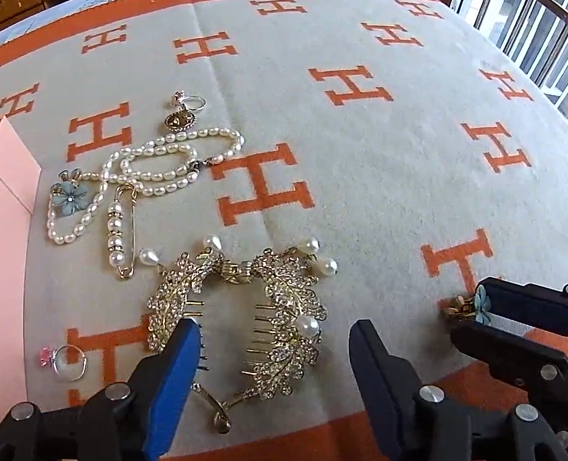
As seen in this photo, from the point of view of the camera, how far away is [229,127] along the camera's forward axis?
0.626 feet

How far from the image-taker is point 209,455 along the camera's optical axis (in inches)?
4.23

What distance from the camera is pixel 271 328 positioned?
125 millimetres

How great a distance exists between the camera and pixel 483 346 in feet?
0.38

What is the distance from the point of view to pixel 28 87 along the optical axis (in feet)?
0.72

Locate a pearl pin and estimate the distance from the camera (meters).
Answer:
(119, 233), 0.150 meters

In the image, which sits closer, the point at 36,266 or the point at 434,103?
the point at 36,266

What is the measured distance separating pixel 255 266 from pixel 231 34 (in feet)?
0.71

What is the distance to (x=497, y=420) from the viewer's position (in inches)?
2.50

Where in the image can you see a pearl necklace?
(152, 170)

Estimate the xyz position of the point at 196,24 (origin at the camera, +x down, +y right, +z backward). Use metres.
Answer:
(-0.190, -0.078, -0.261)

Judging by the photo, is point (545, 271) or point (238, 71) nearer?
point (545, 271)

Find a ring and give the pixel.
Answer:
[66,359]

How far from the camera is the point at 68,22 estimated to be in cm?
28.5

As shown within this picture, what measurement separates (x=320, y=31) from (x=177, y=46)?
123mm

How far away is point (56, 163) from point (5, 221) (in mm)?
61

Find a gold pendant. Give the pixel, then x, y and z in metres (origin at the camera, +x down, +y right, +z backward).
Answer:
[180, 121], at (-0.065, -0.061, -0.188)

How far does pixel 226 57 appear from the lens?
0.756 ft

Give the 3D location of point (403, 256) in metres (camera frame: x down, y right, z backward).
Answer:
(0.012, 0.057, -0.155)

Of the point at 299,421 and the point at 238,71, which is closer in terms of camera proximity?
the point at 299,421

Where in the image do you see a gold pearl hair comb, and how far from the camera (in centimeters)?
(287, 309), 12.8 centimeters

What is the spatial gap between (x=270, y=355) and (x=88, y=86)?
0.775ft
